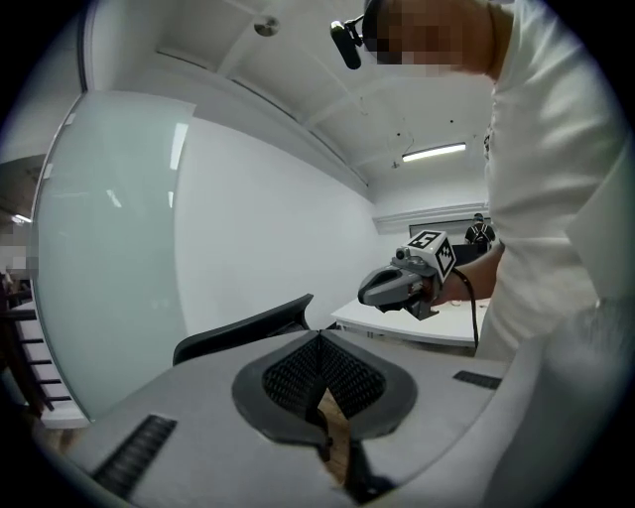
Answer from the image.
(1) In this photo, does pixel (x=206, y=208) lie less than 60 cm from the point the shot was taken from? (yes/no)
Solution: no
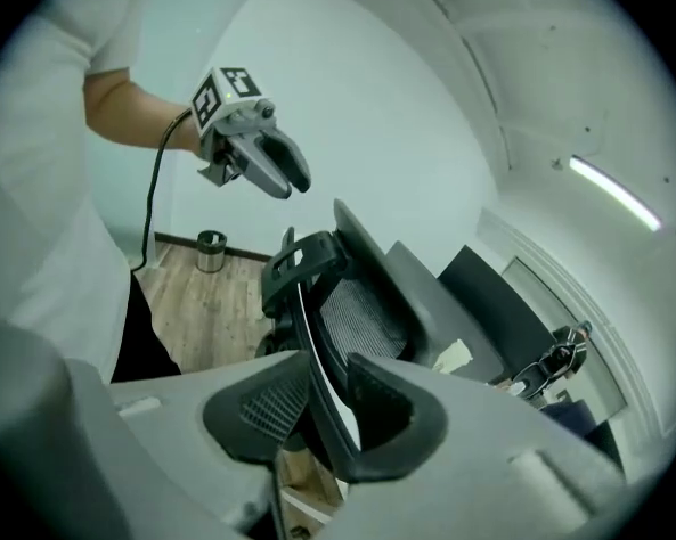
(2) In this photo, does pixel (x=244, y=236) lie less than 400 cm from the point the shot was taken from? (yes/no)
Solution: yes
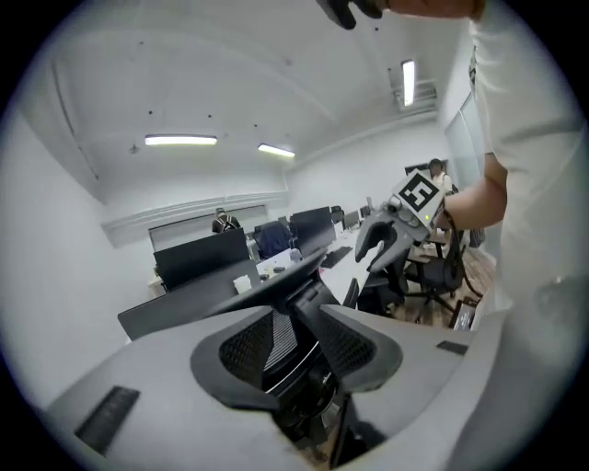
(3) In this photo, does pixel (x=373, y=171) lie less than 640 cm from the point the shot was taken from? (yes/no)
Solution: yes
